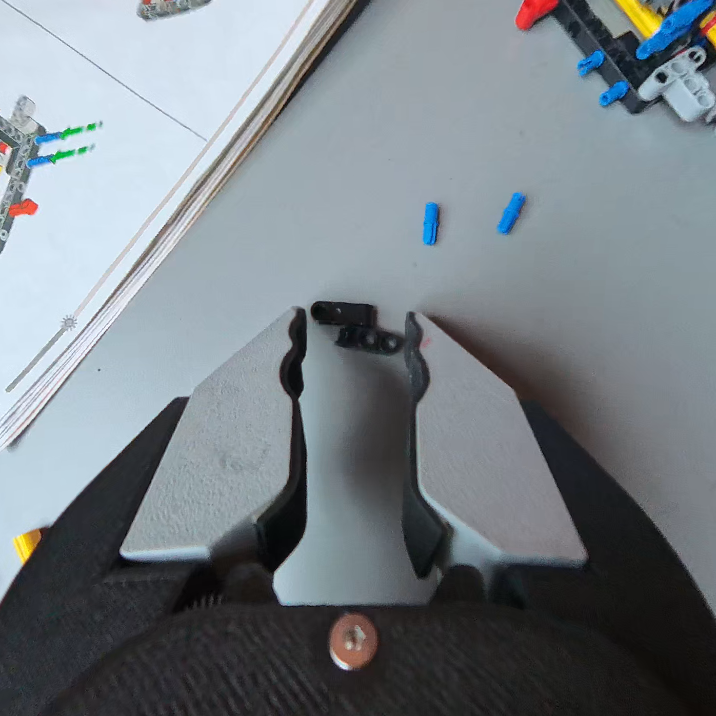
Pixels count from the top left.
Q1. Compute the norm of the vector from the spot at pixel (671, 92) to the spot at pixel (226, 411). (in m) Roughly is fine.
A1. 0.20 metres or so.

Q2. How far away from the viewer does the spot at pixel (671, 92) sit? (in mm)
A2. 159 millimetres from the camera.

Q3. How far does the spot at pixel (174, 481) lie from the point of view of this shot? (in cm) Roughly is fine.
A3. It's roughly 7 centimetres from the lens.

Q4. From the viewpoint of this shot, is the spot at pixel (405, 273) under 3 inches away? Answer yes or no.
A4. No

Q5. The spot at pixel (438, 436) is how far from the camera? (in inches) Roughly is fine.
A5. Maybe 3 inches.

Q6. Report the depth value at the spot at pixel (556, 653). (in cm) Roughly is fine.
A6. Approximately 5 centimetres.

